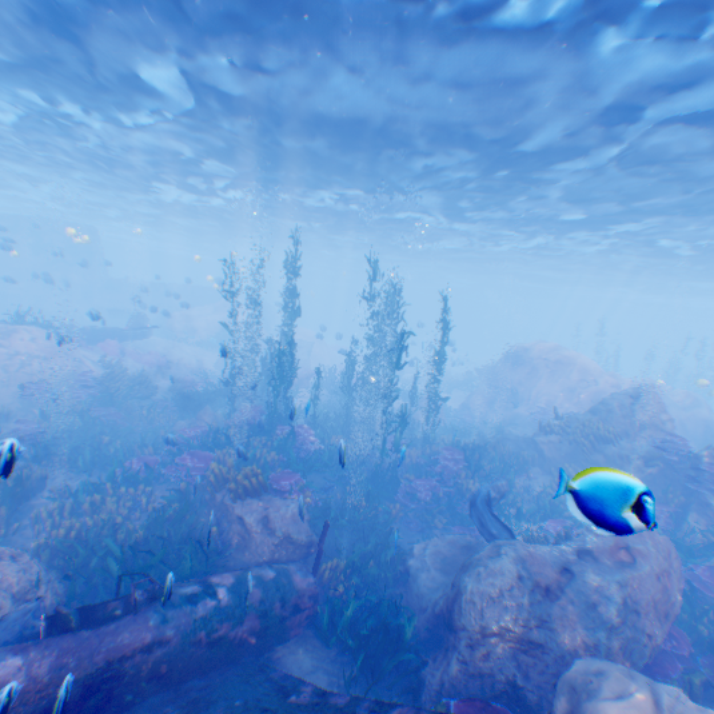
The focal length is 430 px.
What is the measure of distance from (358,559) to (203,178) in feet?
77.6

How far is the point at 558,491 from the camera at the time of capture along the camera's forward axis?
8.68ft

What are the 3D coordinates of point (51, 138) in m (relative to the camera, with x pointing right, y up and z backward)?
(-15.18, 10.80, -21.53)

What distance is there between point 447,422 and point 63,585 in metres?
23.3

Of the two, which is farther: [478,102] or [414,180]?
[414,180]

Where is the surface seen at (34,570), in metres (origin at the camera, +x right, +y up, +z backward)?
(-5.58, -3.70, -7.09)

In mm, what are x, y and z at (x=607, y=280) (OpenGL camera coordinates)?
(27635, 8251, -48148)

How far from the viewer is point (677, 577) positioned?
30.2 feet

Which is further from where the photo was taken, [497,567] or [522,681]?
[497,567]

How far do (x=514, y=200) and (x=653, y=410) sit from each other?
12.4 meters

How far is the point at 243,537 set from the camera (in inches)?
403

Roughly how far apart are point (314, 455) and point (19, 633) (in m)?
10.1

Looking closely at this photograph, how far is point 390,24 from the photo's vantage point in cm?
1028

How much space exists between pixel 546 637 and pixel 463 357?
50737 mm

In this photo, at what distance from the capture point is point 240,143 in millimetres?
19112

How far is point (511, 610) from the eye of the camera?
7190mm

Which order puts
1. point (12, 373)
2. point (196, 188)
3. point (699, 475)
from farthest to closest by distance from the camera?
point (196, 188), point (12, 373), point (699, 475)

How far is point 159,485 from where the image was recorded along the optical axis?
12891mm

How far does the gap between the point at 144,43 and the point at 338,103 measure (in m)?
5.71

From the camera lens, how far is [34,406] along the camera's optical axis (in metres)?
16.4

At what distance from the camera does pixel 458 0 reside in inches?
366

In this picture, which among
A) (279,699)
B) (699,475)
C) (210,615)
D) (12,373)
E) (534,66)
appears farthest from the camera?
(12,373)

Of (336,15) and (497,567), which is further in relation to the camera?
(336,15)
